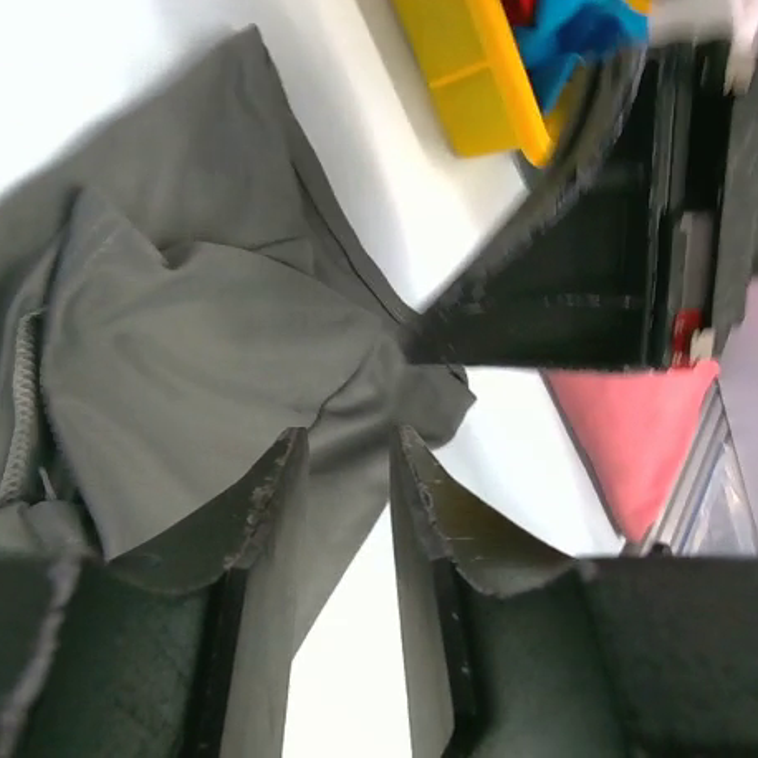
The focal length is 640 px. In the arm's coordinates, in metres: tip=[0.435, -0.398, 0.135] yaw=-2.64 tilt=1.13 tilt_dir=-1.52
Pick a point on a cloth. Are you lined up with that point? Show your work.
Cloth: at (206, 311)
Going straight down, the gripper lands at: (131, 424)
Gap right in the image ≈ 0.030 m
Gap up in the image ≈ 0.043 m
Image right, in the arm's axes = (cos(yaw), sin(yaw)) = (cos(-2.64), sin(-2.64)) = (-0.877, -0.481)
Image up, in the arm's axes = (-sin(yaw), cos(yaw)) = (0.481, -0.877)
Move = gap right × image right + gap up × image up = 0.030 × (-0.877, -0.481) + 0.043 × (0.481, -0.877) = (-0.006, -0.052) m
Target = tip + move = (0.435, -0.398) + (-0.006, -0.052) = (0.429, -0.450) m
Length of the move = √((-0.006)² + (-0.052)²) = 0.052 m
Lined up (within 0.02 m)? 0.052 ≥ 0.02, so no
